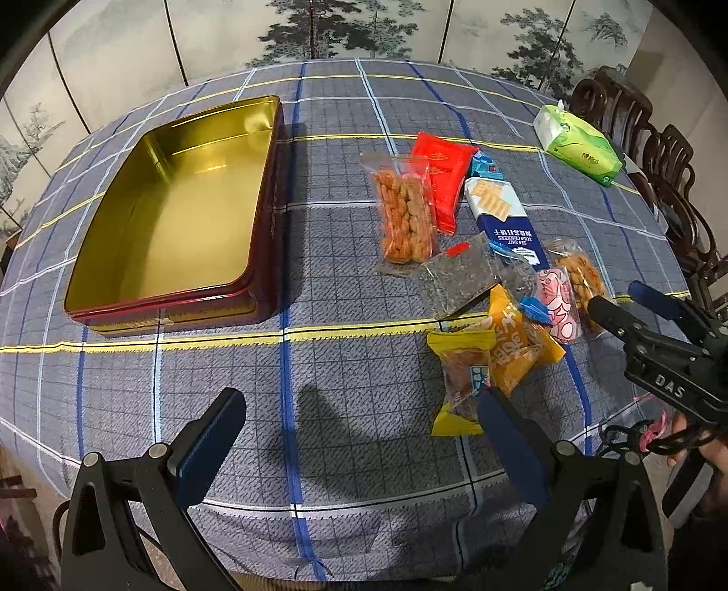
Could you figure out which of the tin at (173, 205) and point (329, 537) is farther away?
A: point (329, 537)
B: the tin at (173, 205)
B
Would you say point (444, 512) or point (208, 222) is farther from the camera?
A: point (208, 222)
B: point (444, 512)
A
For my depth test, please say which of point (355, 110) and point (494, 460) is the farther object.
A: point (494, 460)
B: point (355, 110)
B
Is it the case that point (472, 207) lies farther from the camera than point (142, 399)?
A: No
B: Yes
B
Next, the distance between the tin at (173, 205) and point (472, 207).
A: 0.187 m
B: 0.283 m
B
